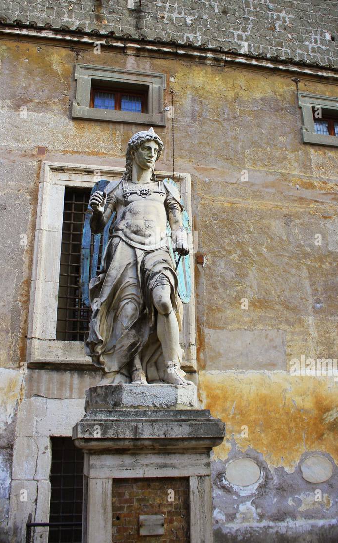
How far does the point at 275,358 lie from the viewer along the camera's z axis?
859cm

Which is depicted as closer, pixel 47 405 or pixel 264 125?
pixel 47 405

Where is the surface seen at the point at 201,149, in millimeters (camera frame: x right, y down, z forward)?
(545, -2068, 9523)

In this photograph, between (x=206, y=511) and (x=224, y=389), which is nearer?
(x=206, y=511)

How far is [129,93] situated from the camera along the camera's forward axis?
992 cm

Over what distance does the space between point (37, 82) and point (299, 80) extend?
476cm

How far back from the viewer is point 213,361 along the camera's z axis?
27.5 ft

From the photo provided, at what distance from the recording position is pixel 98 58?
9.62 m

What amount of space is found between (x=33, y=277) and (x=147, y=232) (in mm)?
3415

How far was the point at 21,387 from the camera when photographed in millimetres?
7705

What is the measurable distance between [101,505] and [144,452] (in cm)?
48

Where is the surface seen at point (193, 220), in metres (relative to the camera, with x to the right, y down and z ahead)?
(0.40, -0.82, 9.06)

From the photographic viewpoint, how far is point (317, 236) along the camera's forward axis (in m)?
9.47

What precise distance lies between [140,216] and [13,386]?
11.8ft

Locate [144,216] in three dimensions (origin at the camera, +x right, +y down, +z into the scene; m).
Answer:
(-0.24, -0.54, 5.45)

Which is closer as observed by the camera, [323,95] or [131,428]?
[131,428]

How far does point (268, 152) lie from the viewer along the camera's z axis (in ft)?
32.0

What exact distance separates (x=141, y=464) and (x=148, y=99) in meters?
7.05

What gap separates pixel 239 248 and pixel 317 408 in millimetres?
2743

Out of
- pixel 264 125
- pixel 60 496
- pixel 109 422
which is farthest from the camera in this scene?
pixel 264 125

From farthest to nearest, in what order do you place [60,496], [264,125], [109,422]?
[264,125] → [60,496] → [109,422]

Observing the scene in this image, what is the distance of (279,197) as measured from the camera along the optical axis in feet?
31.3

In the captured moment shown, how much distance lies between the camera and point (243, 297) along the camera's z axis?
886cm
